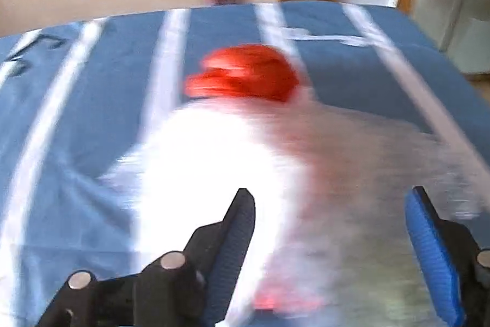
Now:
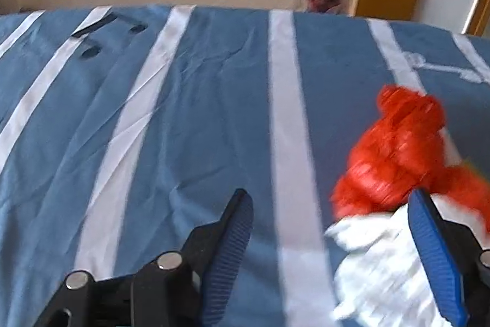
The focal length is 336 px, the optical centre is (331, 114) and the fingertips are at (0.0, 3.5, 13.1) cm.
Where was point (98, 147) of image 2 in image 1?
[19, 143]
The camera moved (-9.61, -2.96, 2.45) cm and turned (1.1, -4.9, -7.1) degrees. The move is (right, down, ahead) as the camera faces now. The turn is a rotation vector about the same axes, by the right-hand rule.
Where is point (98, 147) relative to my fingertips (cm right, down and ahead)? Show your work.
In image 1: (19, 143)
Lens distortion: too large to triangulate
Depth by eye ≈ 21.3 cm
Right of the camera ≈ -18.0 cm
Down from the camera ≈ 2.6 cm
From the fingertips = (right, down, depth) − fingertips = (-18.0, 2.6, 21.3) − (0.0, 3.5, 13.1) = (-18.0, -0.9, 8.2) cm
Between the fingers? no
